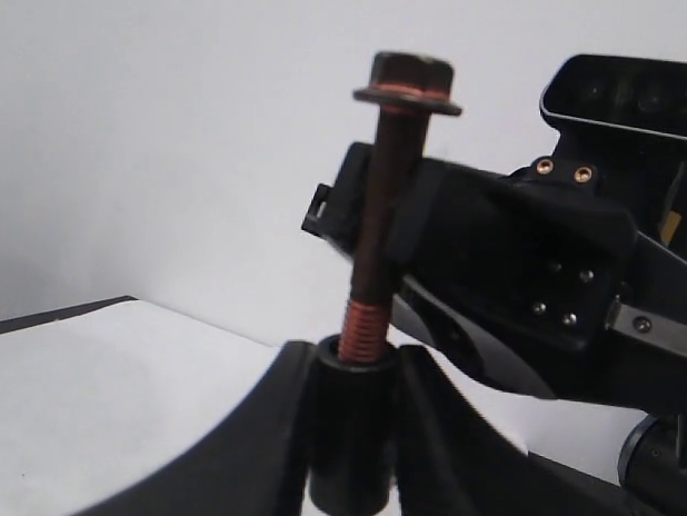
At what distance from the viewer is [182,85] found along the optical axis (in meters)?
0.792

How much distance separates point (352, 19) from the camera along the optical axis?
680 millimetres

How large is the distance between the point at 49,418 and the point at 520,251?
0.524 metres

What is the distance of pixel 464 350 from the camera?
15.8 cm

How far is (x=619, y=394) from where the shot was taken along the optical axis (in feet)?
0.482

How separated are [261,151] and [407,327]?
24.41 inches

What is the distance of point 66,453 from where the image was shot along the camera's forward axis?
1.561ft

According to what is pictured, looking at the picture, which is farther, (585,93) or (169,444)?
(169,444)

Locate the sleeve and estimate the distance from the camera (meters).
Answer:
(347, 438), 0.107 meters

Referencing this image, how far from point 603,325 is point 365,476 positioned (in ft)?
0.239

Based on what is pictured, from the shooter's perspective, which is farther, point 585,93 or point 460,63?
point 460,63

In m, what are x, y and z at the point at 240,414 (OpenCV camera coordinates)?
(-0.016, 0.024, 0.086)

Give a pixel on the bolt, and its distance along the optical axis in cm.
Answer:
[391, 192], 10.2 cm

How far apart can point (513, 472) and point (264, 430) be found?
0.114 ft

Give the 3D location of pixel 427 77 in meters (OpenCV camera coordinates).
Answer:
(0.014, -0.031, 0.093)

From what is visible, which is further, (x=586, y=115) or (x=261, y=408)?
(x=586, y=115)

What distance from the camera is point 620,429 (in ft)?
2.171

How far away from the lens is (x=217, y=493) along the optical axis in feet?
0.214

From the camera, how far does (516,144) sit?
0.625 metres
